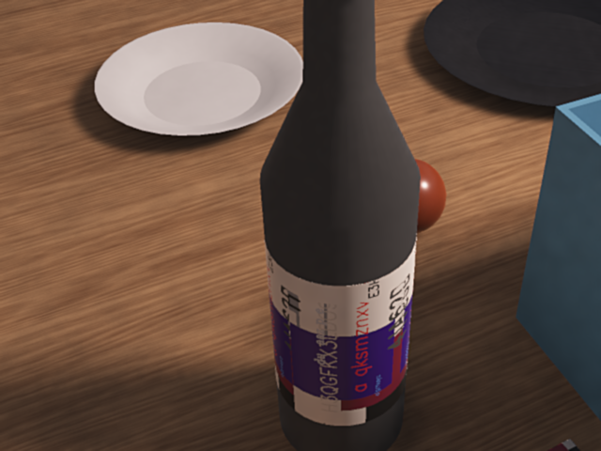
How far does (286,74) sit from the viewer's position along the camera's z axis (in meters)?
0.797

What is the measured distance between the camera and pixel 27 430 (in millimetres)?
533

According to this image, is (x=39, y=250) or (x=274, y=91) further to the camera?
(x=274, y=91)

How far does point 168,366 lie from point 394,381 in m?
0.166

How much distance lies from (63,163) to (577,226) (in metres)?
0.436

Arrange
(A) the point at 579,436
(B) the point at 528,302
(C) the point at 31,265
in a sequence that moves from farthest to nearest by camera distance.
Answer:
(C) the point at 31,265 > (B) the point at 528,302 > (A) the point at 579,436

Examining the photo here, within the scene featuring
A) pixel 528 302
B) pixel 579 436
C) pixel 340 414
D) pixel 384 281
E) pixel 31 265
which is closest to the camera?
pixel 384 281

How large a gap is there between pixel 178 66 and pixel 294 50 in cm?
11.4

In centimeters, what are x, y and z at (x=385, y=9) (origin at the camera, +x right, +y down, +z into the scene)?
(9.0, -22.7, 91.6)

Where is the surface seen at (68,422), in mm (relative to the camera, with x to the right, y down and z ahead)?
(-144, 121, 536)

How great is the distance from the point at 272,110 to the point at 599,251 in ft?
1.131

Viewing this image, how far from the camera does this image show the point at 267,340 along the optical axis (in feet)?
1.903

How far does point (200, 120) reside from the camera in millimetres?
768

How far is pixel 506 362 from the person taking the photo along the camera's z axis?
0.559m

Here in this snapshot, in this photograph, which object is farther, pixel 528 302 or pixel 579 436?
pixel 528 302

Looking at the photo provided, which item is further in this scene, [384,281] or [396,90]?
[396,90]

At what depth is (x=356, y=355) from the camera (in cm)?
44.1

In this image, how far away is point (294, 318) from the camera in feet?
1.425

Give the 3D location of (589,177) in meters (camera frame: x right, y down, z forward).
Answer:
(0.155, -0.026, 0.465)

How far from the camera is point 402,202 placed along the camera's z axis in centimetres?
39.0

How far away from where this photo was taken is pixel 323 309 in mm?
419

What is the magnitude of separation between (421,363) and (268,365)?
99mm

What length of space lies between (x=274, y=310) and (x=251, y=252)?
19.8cm
